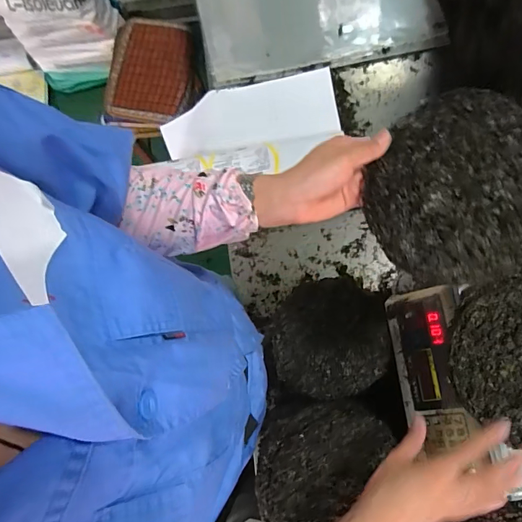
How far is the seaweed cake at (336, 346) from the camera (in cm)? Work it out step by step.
Edge pixels: (265, 340), (390, 341)
Actual span ≈ 21.2 cm
Span in the image = √((390 - 265)² + (341 - 340)²) = 125 px
Focal length ≈ 380 px
Distance from the camera = focal length · actual span / span in the image = 380 · 21.2 / 125 = 64.4 cm
